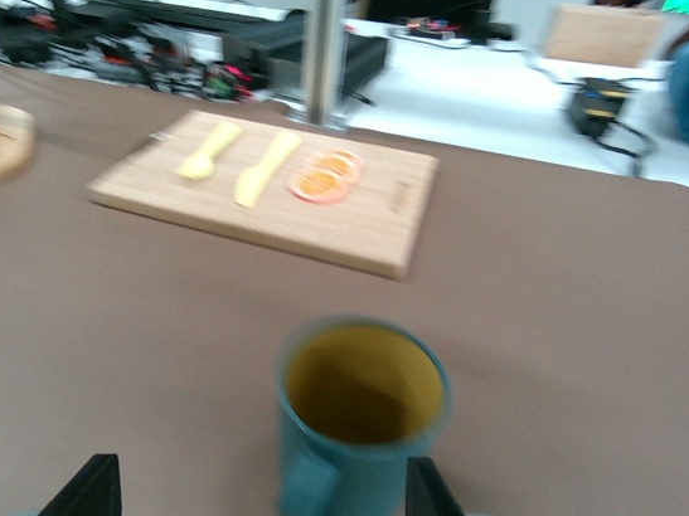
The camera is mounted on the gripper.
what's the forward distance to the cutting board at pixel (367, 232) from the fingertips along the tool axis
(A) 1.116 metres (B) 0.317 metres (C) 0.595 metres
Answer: B
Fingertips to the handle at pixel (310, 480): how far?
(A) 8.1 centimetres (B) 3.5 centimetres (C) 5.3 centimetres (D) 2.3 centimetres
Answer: C
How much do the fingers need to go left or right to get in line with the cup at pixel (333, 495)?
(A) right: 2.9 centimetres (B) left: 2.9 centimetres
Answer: A
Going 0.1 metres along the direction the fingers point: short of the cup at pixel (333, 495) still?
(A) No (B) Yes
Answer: A
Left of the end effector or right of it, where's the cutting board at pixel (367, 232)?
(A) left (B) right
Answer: B
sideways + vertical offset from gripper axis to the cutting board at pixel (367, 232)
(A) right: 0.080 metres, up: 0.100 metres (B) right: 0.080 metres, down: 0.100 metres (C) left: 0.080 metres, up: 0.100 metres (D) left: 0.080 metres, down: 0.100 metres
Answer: A
